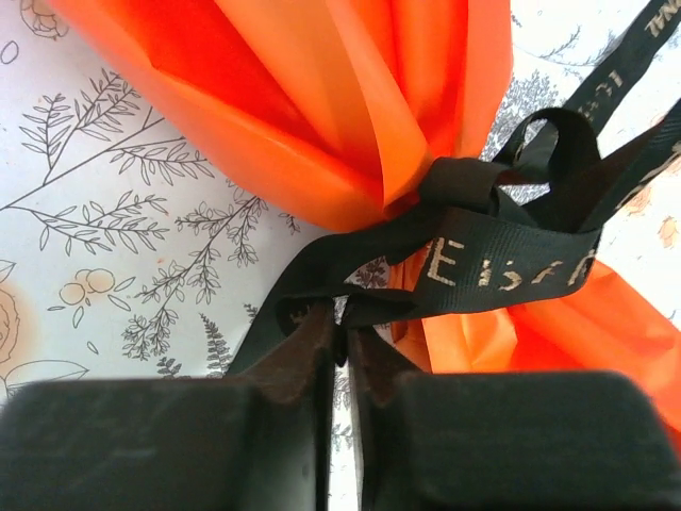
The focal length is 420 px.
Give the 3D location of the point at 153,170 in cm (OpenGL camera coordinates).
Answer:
(-7.1, 3.3, -16.1)

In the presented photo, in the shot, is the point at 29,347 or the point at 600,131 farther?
the point at 600,131

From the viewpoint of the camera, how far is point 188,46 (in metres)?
0.110

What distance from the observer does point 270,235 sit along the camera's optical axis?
0.177 meters

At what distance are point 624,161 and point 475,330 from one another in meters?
0.070

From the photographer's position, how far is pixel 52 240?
0.496ft

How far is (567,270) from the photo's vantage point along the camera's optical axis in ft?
0.330

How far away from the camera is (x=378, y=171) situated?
0.418 ft

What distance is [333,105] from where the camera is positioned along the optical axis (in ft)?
0.375

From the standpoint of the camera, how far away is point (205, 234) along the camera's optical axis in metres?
0.168

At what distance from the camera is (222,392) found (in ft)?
0.109

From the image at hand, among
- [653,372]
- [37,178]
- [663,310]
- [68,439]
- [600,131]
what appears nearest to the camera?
[68,439]

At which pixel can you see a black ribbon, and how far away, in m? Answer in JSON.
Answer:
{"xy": [500, 260], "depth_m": 0.098}

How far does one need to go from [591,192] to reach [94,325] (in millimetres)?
170

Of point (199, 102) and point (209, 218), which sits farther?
point (209, 218)

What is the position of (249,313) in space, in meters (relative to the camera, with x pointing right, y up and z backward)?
(-0.037, -0.024, -0.175)

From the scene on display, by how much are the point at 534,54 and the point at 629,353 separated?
6.44 inches

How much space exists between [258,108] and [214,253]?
70 millimetres
